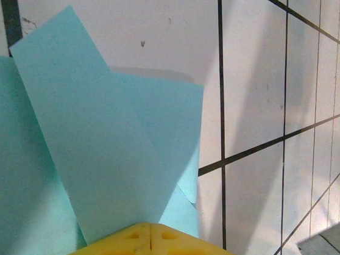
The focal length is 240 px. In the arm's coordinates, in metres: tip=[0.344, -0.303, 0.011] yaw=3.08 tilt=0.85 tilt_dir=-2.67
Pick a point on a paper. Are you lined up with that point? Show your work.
Paper: at (103, 140)
Going straight down, the gripper lands at: (142, 233)
Gap right in the image ≈ -0.022 m
Gap up in the image ≈ 0.038 m
Image right, in the arm's axes = (cos(yaw), sin(yaw)) = (cos(3.08), sin(3.08)) = (-0.998, 0.062)
Image up, in the arm's axes = (-sin(yaw), cos(yaw)) = (-0.062, -0.998)
Move = gap right × image right + gap up × image up = -0.022 × (-0.998, 0.062) + 0.038 × (-0.062, -0.998) = (0.020, -0.039) m
Target = tip + move = (0.344, -0.303) + (0.020, -0.039) = (0.364, -0.342) m
Length of the move = √(0.020² + (-0.039)²) = 0.044 m
Lined up (within 0.02 m)? 0.044 ≥ 0.02, so no
